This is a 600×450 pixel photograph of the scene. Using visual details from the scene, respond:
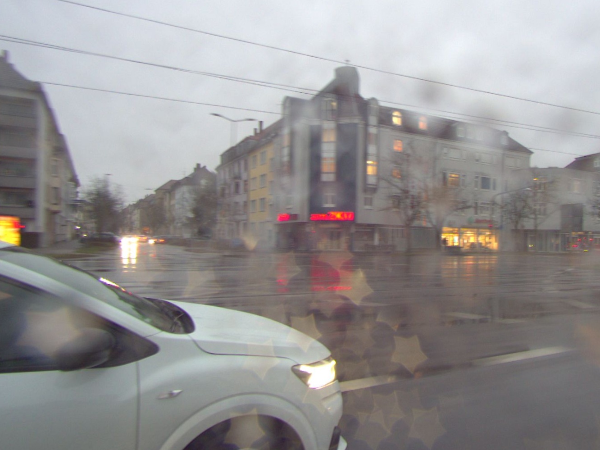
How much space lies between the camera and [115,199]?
5769cm

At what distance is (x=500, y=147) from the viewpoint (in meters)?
58.9

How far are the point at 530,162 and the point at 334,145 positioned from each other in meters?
29.2

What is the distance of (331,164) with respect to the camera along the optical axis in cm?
4722

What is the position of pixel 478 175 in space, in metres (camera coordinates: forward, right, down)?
(57.35, 23.82, -6.45)

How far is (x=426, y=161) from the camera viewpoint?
53.7m

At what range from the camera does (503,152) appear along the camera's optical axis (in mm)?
59388

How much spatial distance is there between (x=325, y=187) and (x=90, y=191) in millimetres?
25891

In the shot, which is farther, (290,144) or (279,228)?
(279,228)

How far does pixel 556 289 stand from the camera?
79.2 ft

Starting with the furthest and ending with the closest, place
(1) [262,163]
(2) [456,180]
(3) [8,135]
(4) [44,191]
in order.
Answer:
(1) [262,163]
(2) [456,180]
(4) [44,191]
(3) [8,135]

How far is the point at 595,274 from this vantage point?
23.2 meters

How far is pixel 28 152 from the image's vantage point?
142ft

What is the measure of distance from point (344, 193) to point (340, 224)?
13.3 ft

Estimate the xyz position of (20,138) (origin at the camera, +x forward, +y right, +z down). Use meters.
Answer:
(44.64, -25.92, -7.73)

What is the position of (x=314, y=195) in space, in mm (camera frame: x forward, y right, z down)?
(48257, 1634, -3104)

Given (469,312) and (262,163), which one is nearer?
(469,312)

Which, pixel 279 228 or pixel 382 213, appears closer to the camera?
pixel 382 213

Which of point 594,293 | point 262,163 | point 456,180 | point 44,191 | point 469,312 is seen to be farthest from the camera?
point 262,163

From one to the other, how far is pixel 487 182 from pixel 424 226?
12.4 metres

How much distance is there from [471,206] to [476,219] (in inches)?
79.4

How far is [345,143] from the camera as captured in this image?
1854 inches

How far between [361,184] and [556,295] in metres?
27.0
